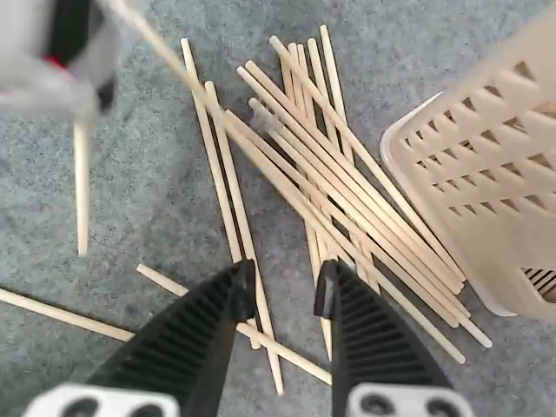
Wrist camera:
From the camera, how far is the basket near 486,190? Roughly is fine. Don't use digits.
Answer:
eighteen centimetres
Give me the depth of the surface at 446,178. Roughly is fine. Don't use digits.
Answer:
twenty-one centimetres
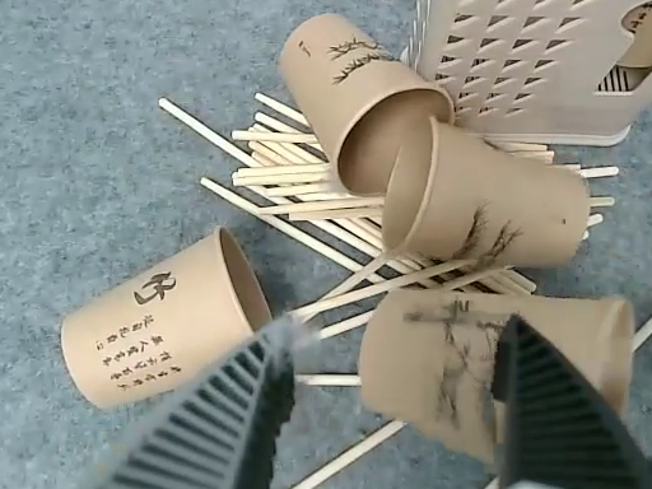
From the camera, how far is the basket near 532,49? Roughly is fine. Don't use digits.
Answer:
twenty-seven centimetres
Give me the depth of the printed cup near 164,330. Roughly is fine. Don't use digits.
Answer:
twenty-seven centimetres
